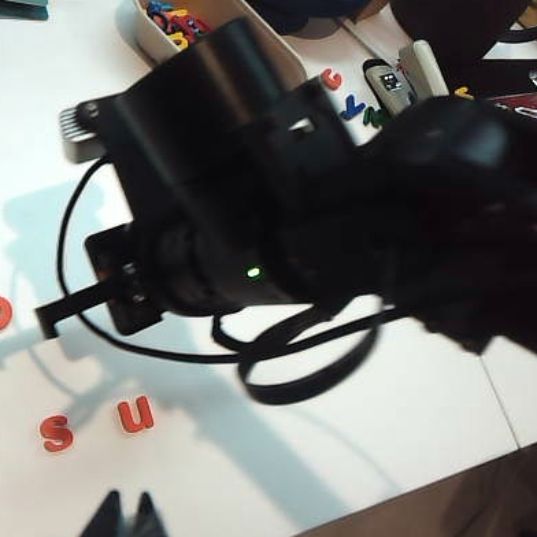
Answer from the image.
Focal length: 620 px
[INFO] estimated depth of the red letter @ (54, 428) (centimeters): 43
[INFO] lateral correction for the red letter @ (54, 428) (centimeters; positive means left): 9
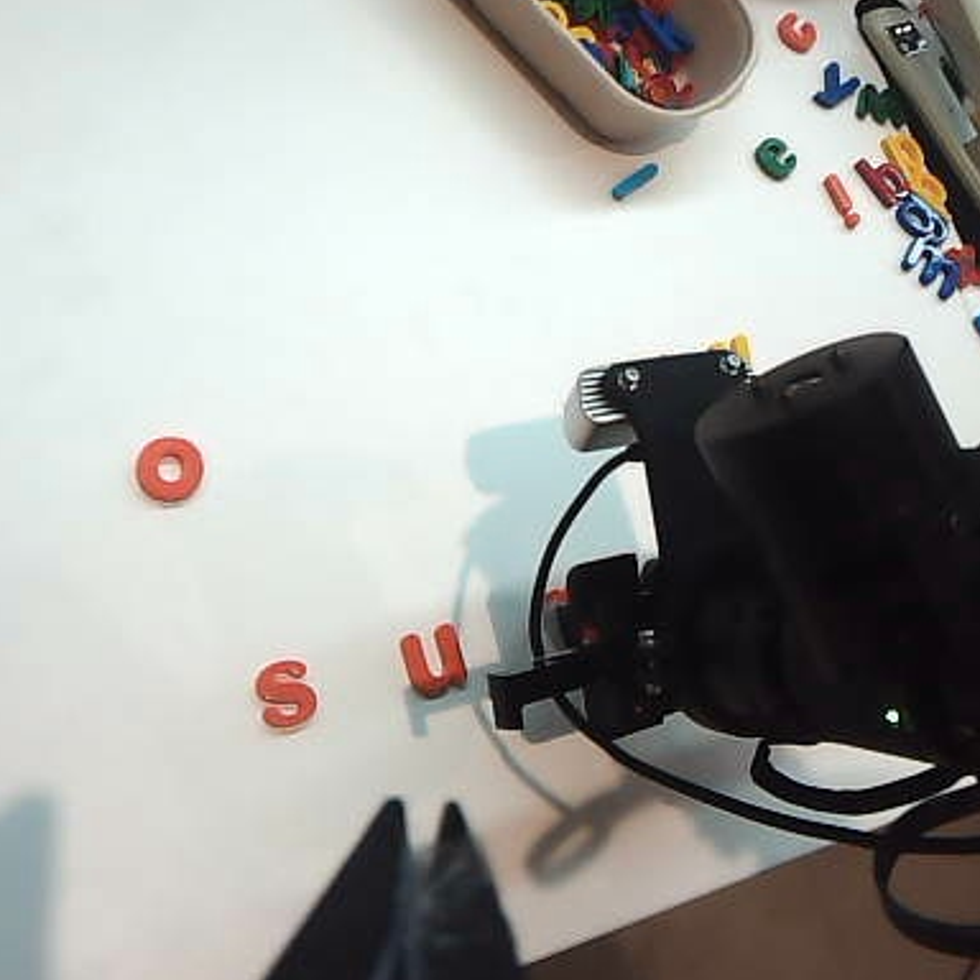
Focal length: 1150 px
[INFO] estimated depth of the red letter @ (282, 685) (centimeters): 43
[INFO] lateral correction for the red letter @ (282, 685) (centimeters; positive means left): 9
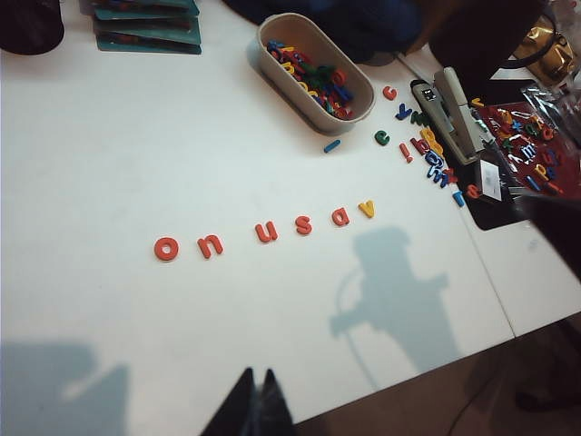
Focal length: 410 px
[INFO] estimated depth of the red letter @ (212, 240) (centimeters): 47
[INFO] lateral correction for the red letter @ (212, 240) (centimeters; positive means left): 9
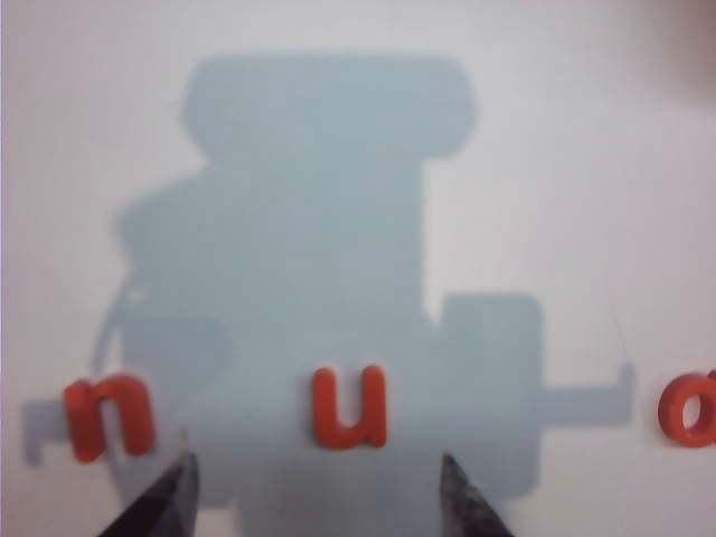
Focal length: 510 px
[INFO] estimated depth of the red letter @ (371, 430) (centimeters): 15
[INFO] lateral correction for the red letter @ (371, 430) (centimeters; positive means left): -1
